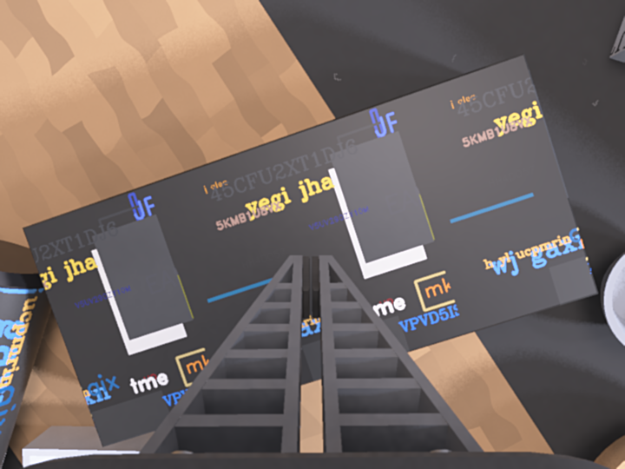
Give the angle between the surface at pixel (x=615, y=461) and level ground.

87°

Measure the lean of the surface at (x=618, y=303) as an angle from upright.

90°

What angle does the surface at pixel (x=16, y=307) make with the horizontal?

60°

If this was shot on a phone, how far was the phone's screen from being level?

5°

